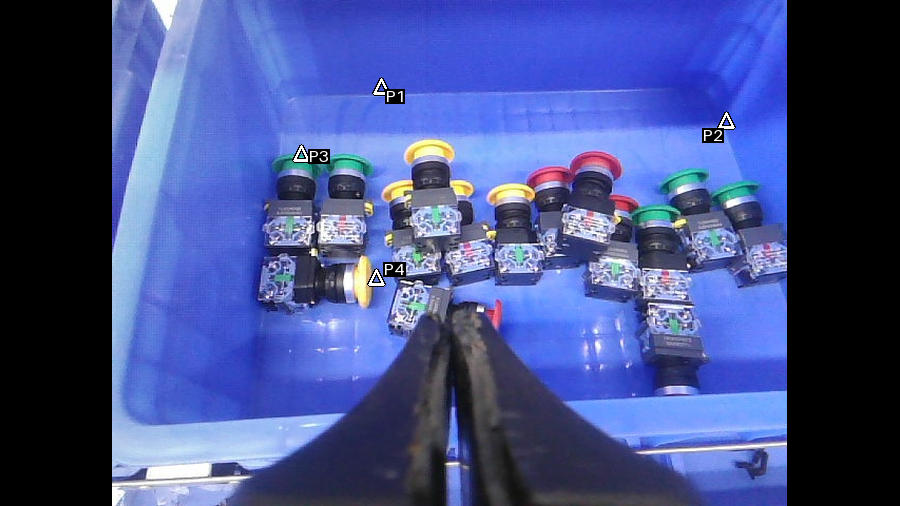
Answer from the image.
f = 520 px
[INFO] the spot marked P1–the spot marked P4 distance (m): 0.181
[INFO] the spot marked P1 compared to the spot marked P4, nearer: spot marked P4
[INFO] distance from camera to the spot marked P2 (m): 0.471
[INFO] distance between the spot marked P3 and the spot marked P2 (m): 0.379
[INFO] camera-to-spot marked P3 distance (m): 0.444
